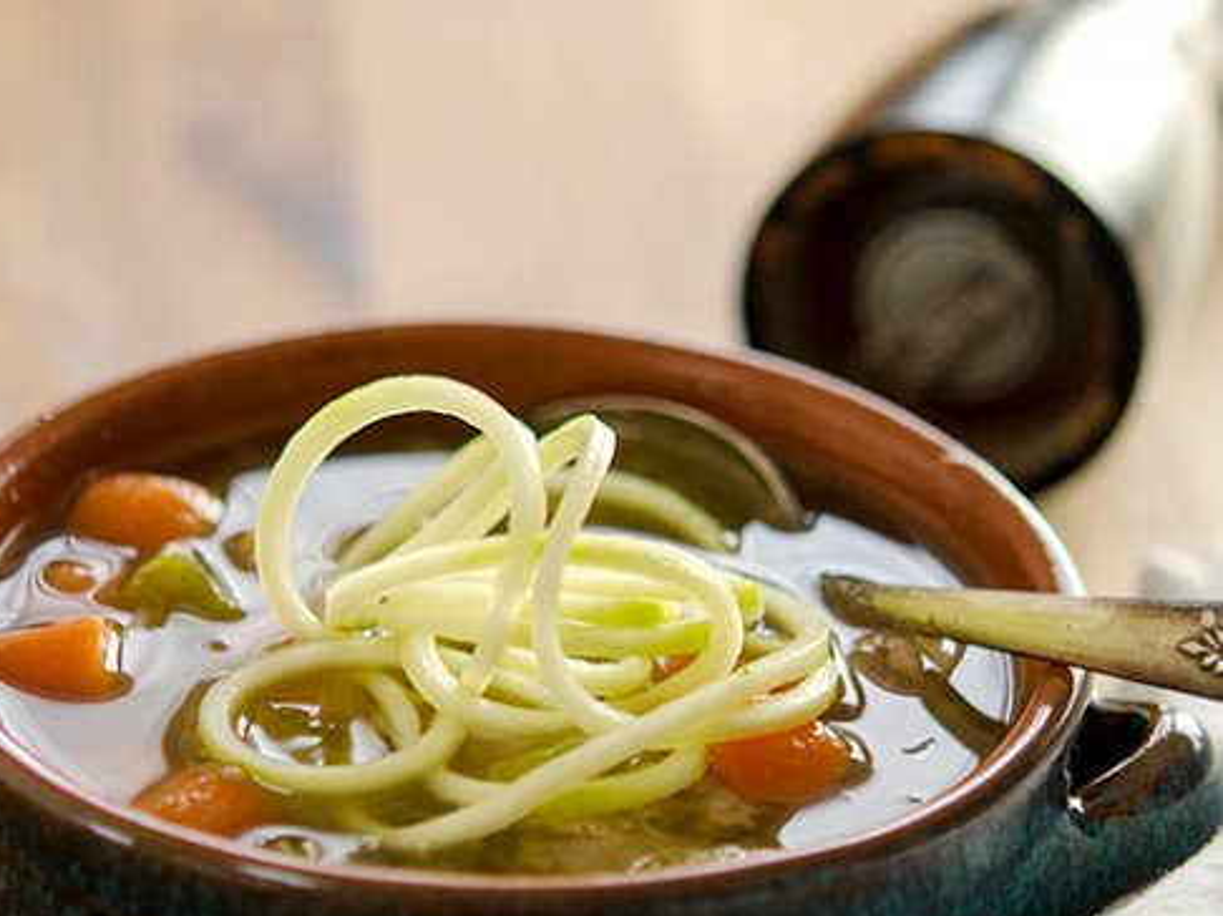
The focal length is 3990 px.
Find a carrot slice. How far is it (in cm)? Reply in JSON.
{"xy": [142, 509], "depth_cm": 50.0}
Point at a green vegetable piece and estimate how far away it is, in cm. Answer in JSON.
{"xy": [177, 587], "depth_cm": 48.5}
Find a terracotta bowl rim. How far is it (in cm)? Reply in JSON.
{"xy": [451, 884], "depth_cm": 40.8}
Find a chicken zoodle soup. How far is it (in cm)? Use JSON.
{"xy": [464, 655], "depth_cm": 46.7}
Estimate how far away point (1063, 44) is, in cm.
62.0
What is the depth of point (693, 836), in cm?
44.4
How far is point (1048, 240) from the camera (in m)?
0.593
